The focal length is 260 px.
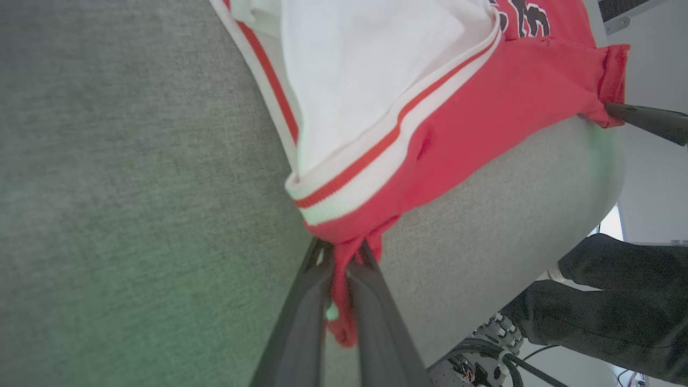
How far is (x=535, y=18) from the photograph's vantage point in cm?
20.6

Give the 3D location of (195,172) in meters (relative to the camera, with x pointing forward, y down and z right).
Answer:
(0.095, -0.003, -0.054)

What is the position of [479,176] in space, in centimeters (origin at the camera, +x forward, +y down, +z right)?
(17.3, -0.3, 9.1)

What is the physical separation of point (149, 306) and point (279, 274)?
46 mm

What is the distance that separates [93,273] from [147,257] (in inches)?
0.61

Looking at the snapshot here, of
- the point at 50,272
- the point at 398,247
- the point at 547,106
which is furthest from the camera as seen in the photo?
the point at 547,106

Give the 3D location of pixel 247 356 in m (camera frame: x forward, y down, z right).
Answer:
(0.104, 0.071, -0.038)

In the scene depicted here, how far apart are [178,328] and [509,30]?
259 millimetres

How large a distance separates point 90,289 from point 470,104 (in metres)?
0.199

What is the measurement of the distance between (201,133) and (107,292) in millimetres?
62

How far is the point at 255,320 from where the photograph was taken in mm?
105

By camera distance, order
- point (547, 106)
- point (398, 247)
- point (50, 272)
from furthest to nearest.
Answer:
point (547, 106), point (398, 247), point (50, 272)

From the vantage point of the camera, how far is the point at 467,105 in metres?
0.162

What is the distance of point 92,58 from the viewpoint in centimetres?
8.3

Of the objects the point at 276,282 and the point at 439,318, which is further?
the point at 439,318

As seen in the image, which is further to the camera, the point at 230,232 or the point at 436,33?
the point at 436,33

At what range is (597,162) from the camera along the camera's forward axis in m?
0.275

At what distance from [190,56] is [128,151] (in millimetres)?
41

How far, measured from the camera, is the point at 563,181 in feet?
0.763

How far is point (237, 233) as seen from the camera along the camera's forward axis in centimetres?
10.1

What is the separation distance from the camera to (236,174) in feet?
0.334

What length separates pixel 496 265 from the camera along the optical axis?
18.3 centimetres

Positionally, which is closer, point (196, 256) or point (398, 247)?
point (196, 256)
